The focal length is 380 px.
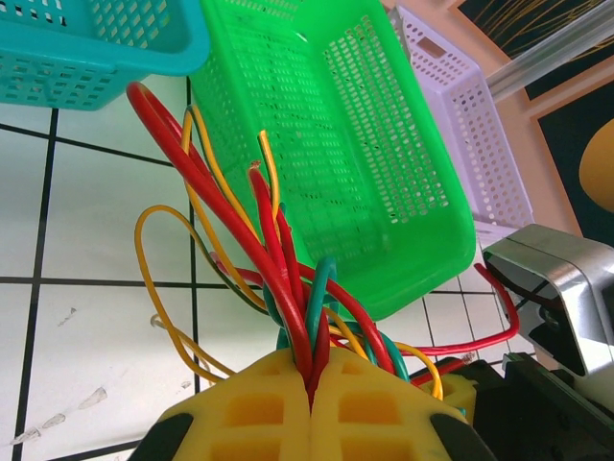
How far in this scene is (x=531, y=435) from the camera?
15.6cm

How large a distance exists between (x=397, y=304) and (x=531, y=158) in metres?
0.61

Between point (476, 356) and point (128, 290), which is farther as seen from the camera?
point (476, 356)

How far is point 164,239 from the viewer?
285 millimetres

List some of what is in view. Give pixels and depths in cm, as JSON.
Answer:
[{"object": "green perforated plastic basket", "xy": [385, 144], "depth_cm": 44.9}]

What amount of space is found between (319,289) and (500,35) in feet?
2.52

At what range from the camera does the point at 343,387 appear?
0.07 m

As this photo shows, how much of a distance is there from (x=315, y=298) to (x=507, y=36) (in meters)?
0.78

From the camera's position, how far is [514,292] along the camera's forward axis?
15.5cm

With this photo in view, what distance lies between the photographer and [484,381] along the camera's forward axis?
0.538ft

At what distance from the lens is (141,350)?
25.0cm

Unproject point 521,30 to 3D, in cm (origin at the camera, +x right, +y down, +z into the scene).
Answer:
(38.4, -35.9, 66.7)

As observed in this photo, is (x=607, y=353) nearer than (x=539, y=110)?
Yes

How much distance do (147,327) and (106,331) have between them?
0.085 feet

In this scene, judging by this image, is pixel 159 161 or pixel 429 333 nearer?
pixel 159 161

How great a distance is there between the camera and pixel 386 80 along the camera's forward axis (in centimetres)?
44.1

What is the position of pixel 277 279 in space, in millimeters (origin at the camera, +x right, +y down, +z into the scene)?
(-6, 10, 79)

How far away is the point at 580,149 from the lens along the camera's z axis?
665mm
